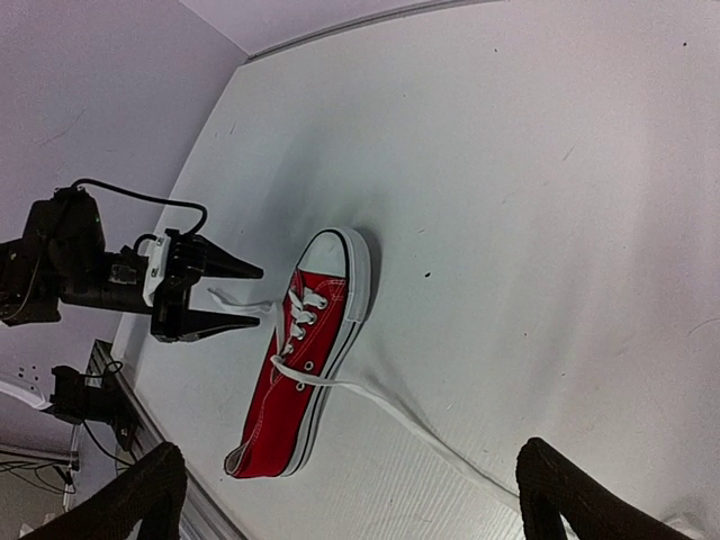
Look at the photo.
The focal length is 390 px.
**Give me the depth of pixel <650, 320>.
(1) 20.9 cm (2) 12.3 cm**
1

**What's the front-to-back distance from pixel <485, 413> to pixel <205, 334>, relative to the camera?
(1) 3.9 cm (2) 8.0 cm (3) 1.9 cm (4) 0.9 cm**
2

**I'm trying to figure out if pixel <152, 182> or pixel <286, 102> is closer to the camera. Which?
(1) pixel <152, 182> (2) pixel <286, 102>**
2

**Looking at this photo, is pixel <371, 57> or pixel <626, 341> farther from where the picture was taken?
(1) pixel <371, 57> (2) pixel <626, 341>**
1

**If I drew a straight line from pixel <286, 102> to pixel <371, 57>, how long would it be?
(1) 30.1 cm (2) 16.5 cm**
2

